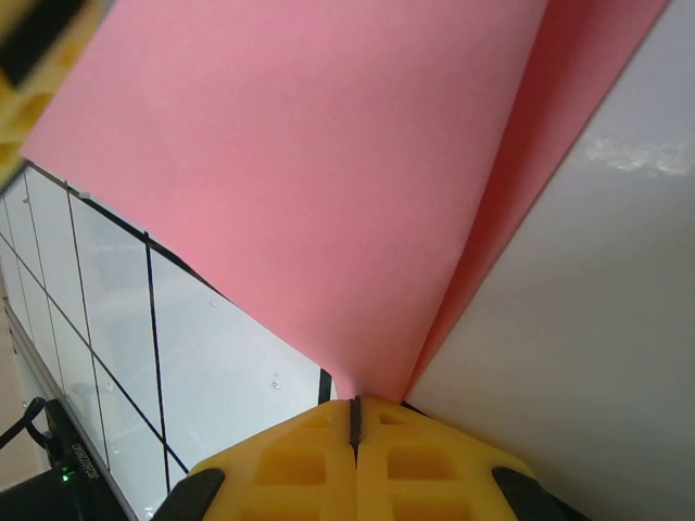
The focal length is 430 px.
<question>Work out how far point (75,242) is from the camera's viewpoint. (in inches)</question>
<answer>9 inches</answer>
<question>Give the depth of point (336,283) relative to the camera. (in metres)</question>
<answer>0.09 metres</answer>
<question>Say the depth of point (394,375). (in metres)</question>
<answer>0.09 metres</answer>
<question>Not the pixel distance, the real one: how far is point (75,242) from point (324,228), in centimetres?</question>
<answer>21 centimetres</answer>
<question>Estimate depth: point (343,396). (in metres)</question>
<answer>0.10 metres</answer>
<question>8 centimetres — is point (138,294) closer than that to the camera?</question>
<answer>no</answer>
